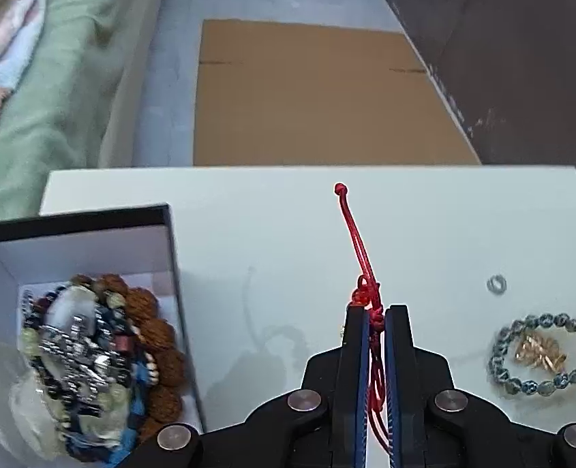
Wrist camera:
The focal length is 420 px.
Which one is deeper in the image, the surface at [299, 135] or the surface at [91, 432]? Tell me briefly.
The surface at [299, 135] is further away.
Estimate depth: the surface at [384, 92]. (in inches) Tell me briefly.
Around 42.0 inches.
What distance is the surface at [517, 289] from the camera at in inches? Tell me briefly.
Depth: 9.8 inches.
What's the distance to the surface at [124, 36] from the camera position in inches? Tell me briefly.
Estimated at 22.5 inches.
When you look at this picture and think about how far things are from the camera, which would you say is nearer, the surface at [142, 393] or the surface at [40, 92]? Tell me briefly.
That would be the surface at [142, 393].
